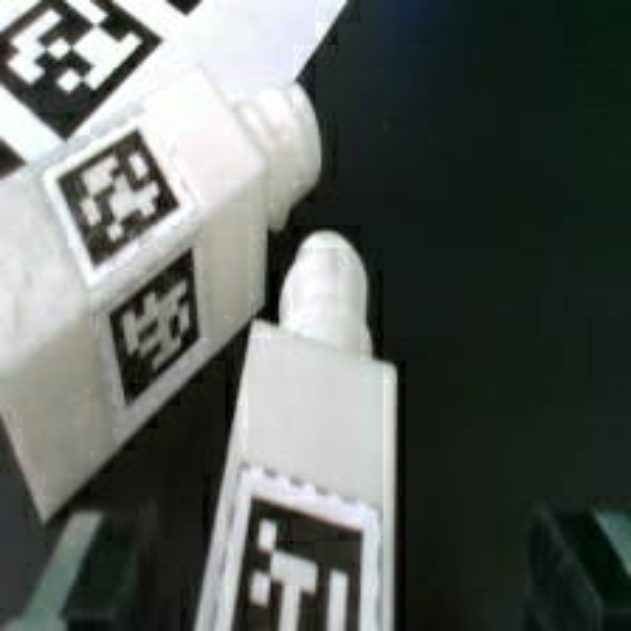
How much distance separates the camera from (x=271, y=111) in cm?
12.5

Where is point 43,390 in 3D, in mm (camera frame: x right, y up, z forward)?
(-54, -9, 87)

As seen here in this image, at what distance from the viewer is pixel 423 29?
20.7cm

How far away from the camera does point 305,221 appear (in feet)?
0.484

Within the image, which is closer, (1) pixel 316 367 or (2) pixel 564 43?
(1) pixel 316 367

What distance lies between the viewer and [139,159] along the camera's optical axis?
10.5cm

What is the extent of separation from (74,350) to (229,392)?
0.039 m

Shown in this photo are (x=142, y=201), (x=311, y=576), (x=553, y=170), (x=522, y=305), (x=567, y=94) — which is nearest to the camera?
(x=311, y=576)

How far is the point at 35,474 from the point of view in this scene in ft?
0.304

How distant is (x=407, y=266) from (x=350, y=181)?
1.11 inches

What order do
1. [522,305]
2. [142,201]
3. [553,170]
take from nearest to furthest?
[142,201]
[522,305]
[553,170]

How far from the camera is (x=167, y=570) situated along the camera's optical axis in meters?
0.098

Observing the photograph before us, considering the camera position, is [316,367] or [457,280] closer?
[316,367]

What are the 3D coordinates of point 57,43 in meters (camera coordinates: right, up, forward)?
(-0.099, 0.057, 0.168)

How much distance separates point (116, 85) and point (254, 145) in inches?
3.14

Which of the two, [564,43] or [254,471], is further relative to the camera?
[564,43]

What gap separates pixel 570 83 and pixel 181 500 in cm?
19.5

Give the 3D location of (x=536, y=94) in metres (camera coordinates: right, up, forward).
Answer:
(0.095, 0.053, 0.196)

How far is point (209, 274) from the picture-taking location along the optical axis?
0.357ft

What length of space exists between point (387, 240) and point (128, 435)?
0.280 ft

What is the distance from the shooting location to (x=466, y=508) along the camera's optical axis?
0.113 metres

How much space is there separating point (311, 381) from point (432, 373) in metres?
0.055

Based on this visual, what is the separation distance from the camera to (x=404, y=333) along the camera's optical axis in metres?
0.133
